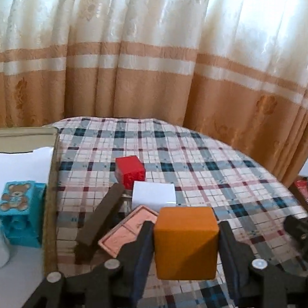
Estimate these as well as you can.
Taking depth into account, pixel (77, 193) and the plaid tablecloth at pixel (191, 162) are 19.6 cm apart.
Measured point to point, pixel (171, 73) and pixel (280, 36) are 41.5 cm apart.
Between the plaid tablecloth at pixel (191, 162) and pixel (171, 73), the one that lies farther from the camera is pixel (171, 73).
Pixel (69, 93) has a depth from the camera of 47.2 cm.
